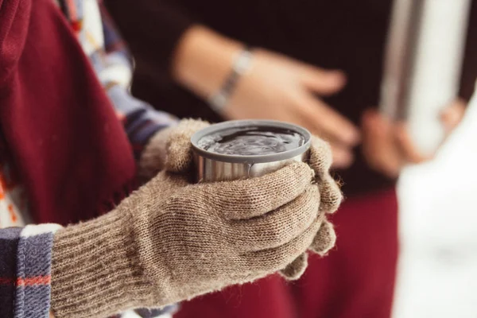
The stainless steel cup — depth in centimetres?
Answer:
48.6 cm.
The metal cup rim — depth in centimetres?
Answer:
48.4 cm.
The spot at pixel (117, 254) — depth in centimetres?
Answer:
50.7 cm.
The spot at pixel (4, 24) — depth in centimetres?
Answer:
50.7 cm.
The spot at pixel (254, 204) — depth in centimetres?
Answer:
47.8 cm.
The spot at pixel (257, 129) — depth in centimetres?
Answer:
54.3 cm.
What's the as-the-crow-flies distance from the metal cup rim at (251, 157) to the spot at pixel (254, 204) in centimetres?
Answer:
2.9 cm.
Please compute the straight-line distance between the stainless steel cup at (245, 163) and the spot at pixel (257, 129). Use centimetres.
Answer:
6.2 cm.
